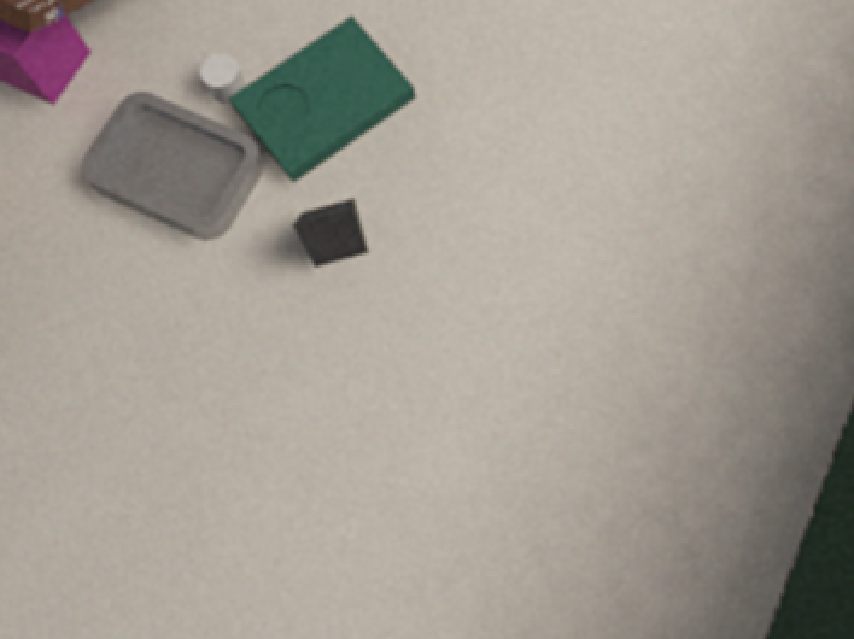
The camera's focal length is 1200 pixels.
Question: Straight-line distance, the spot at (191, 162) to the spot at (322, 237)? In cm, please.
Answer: about 14 centimetres

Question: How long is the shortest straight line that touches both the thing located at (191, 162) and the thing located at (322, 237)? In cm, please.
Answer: about 4 centimetres

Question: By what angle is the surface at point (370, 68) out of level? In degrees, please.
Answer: about 0°

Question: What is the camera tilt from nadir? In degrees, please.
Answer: about 19°

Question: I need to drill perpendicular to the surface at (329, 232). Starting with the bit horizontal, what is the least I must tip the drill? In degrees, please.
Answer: about 0°

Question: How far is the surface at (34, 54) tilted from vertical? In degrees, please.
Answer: about 0°

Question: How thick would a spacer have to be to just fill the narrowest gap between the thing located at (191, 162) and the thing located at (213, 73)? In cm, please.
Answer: about 2 centimetres

